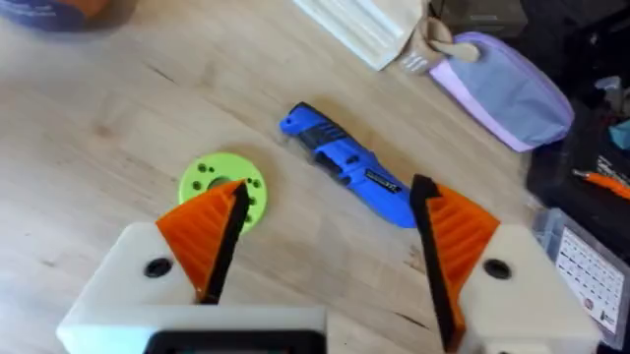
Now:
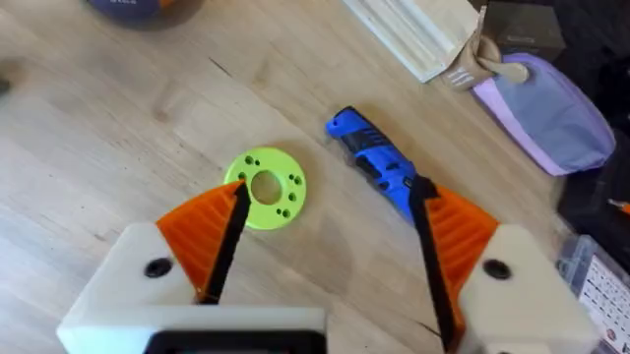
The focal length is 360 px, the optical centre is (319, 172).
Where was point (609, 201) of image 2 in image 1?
[574, 171]
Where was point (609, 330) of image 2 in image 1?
[586, 300]
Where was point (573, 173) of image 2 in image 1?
[537, 147]
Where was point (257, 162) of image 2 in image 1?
[211, 169]
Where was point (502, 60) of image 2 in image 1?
[453, 41]
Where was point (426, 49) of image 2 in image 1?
[377, 37]
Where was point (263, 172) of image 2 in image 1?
[218, 179]
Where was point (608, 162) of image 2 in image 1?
[569, 133]
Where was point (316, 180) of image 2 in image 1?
[276, 181]
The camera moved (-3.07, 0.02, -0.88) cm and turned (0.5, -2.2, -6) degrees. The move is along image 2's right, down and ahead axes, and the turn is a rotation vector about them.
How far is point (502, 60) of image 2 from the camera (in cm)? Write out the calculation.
Same point in image 1: (453, 41)
Lens distortion: small
Without the rotation = (453, 41) rotated by (-0.5, 2.2, 6) degrees = (482, 58)
Shift in x = 482 − 502 = -20 px
Pixels from centre = 482 − 319 = 163 px
Depth = (focal length × move right − pixels from centre × move ahead) ÷ shift = (360 × (-3.07) − 163 × (-0.88)) ÷ (-20) = (-1105.2 − (-143.44)) ÷ (-20) = -961.76 ÷ (-20) = 48.1 cm
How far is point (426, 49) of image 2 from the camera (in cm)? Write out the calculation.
Same point in image 1: (377, 37)
Lens distortion: small
Without the rotation = (377, 37) rotated by (-0.5, 2.2, 6) degrees = (405, 47)
Shift in x = 405 − 426 = -21 px
Pixels from centre = 405 − 319 = 86 px
Depth = (focal length × move right − pixels from centre × move ahead) ÷ shift = (360 × (-3.07) − 86 × (-0.88)) ÷ (-21) = (-1105.2 − (-75.68)) ÷ (-21) = -1029.52 ÷ (-21) = 49.0 cm
